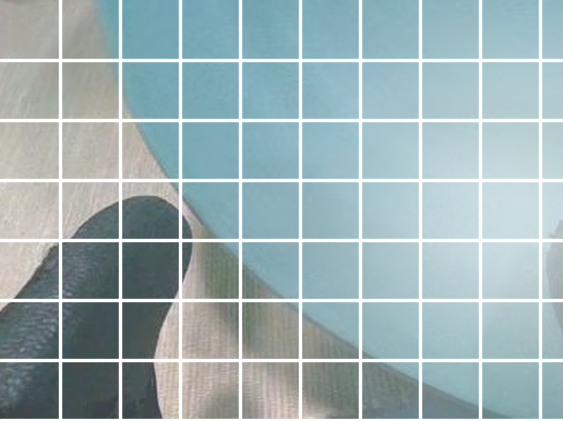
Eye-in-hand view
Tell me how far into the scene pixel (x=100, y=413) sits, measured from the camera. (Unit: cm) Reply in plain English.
Maybe 7.3 centimetres.

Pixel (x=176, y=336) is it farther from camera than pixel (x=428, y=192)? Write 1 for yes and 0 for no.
1

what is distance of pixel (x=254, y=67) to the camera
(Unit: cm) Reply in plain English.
That's 13.2 centimetres.

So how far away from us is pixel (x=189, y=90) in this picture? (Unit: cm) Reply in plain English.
It's about 12.7 centimetres away.

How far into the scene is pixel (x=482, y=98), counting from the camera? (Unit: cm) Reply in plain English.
Close to 12.0 centimetres.

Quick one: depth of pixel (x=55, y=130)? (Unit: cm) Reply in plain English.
Around 20.3 centimetres.

